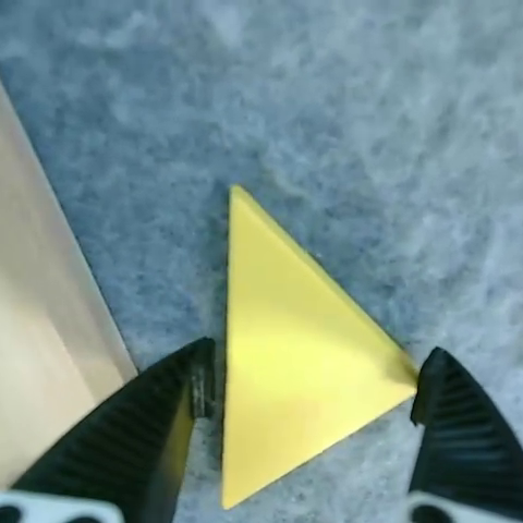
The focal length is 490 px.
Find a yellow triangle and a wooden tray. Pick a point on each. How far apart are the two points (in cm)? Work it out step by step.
Yellow triangle: pixel (316, 371), depth ≈ 11.5 cm
Wooden tray: pixel (7, 348), depth ≈ 12.3 cm
Difference across the image ≈ 7.6 cm
Depth difference = 12.3 - 11.5 = 0.8 cm
Straight-line distance = sqrt(difference across the image^2 + depth difference^2) = sqrt(7.6^2 + 0.8^2) = 7.6 cm
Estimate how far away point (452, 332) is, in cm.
12.2
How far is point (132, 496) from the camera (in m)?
0.077
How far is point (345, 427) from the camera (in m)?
0.122
